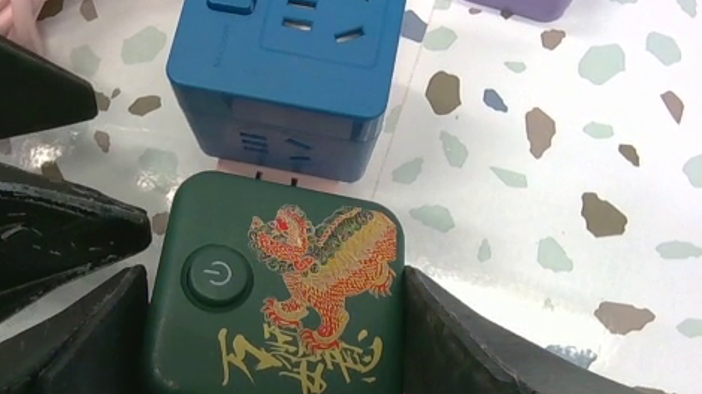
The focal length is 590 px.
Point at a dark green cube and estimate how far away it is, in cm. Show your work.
Position in the image: (275, 324)
Edge pixels: (153, 301), (402, 338)
Apparent span = sqrt((402 - 153)**2 + (338 - 301)**2) = 252 px
Real span ~ 5.4 cm
Distance = focal length * real span / apparent span = 590 * 5.4 / 252 = 12.6 cm
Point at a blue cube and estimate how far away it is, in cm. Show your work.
Position in the image: (283, 55)
Edge pixels: (181, 18), (395, 58)
Apparent span = sqrt((395 - 181)**2 + (58 - 18)**2) = 218 px
Real span ~ 5.8 cm
Distance = focal length * real span / apparent span = 590 * 5.8 / 218 = 15.7 cm
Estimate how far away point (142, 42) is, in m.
0.25
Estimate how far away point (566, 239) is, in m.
0.22
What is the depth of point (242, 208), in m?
0.13
